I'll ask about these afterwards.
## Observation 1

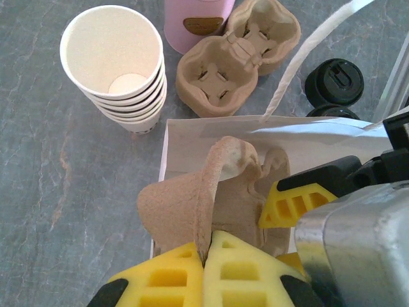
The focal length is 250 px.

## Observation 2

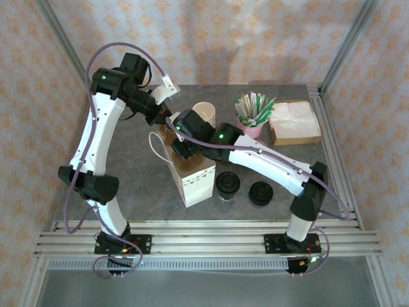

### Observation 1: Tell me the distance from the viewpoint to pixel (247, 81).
37.4 cm.

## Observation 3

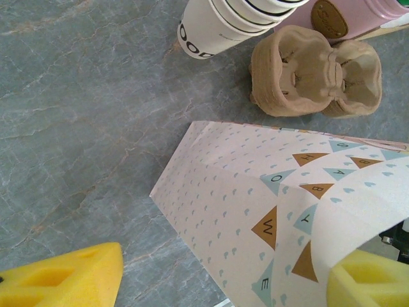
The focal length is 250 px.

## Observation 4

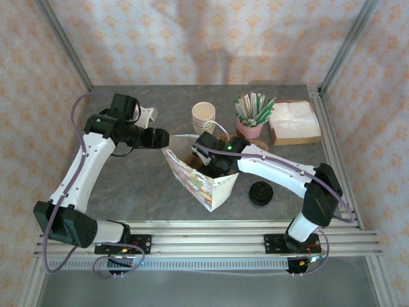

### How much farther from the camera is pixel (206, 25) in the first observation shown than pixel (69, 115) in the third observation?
8.3 cm.

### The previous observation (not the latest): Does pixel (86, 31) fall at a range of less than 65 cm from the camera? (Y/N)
Y.

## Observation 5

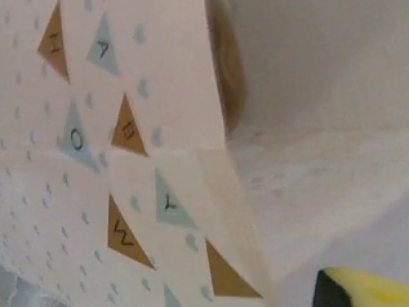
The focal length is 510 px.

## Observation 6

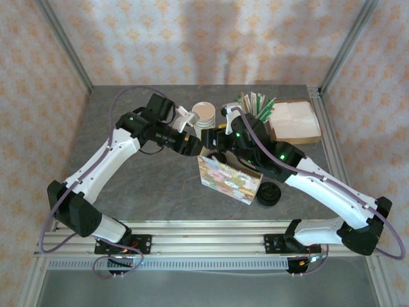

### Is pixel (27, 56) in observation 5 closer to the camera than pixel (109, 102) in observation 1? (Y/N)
Y.

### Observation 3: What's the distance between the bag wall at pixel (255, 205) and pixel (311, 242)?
3.8 cm.

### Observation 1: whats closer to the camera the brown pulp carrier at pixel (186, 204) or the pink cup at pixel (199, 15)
The brown pulp carrier.

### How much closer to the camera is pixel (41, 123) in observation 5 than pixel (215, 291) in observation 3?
21.4 cm.

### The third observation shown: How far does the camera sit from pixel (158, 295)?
31.7 cm.

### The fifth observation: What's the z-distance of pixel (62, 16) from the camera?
11.1 cm.

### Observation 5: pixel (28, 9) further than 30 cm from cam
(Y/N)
N.

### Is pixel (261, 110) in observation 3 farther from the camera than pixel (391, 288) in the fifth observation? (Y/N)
Y.

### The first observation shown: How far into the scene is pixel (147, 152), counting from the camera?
40.6 cm.

